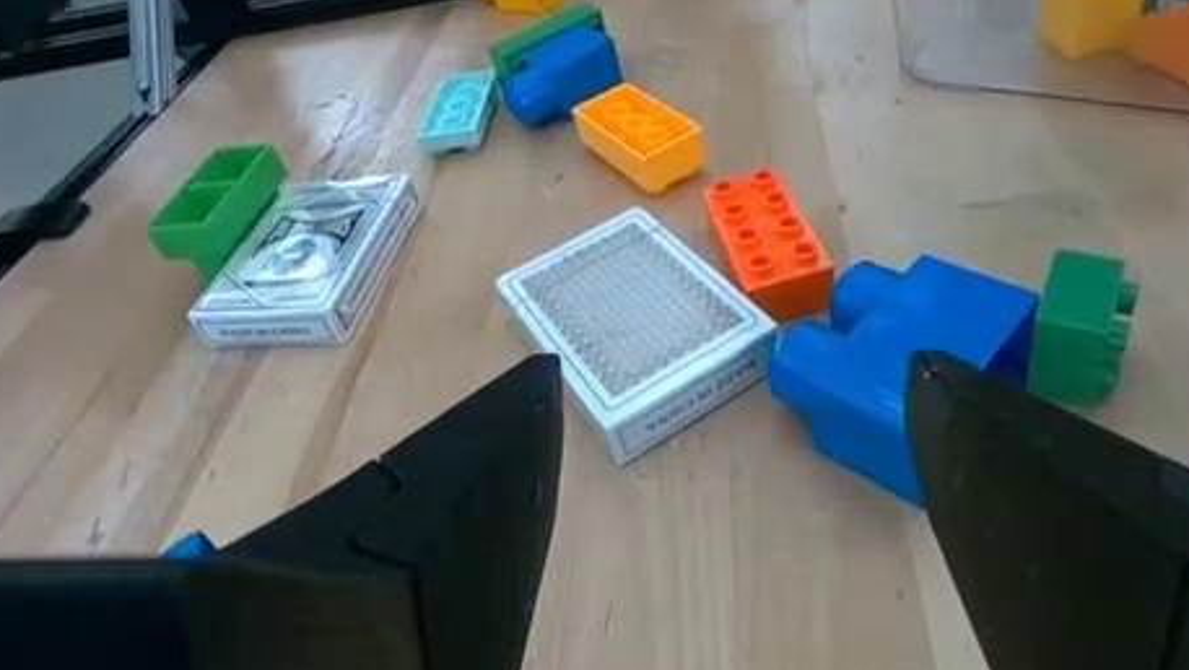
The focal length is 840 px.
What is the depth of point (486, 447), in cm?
7.6
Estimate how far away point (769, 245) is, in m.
0.300
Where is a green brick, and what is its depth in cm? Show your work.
Location: (1089, 302)
Edges: (1035, 318), (1127, 338)
Span in the image = sqrt((1127 - 1035)^2 + (338 - 318)^2) = 94 px
Real span: about 2.5 cm
Distance = focal length * real span / span in the image = 840 * 2.5 / 94 = 22.3 cm
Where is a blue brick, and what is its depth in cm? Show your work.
Location: (575, 68)
Edges: (510, 113), (611, 40)
Span in the image = sqrt((611 - 510)^2 + (113 - 40)^2) = 125 px
Real span: about 6.4 cm
Distance = focal length * real span / span in the image = 840 * 6.4 / 125 = 43.0 cm
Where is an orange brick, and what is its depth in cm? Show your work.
Location: (777, 253)
Edges: (729, 270), (807, 223)
Span in the image = sqrt((807 - 729)^2 + (270 - 223)^2) = 91 px
Real span: about 3.3 cm
Distance = focal length * real span / span in the image = 840 * 3.3 / 91 = 30.5 cm
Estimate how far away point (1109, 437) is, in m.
0.077
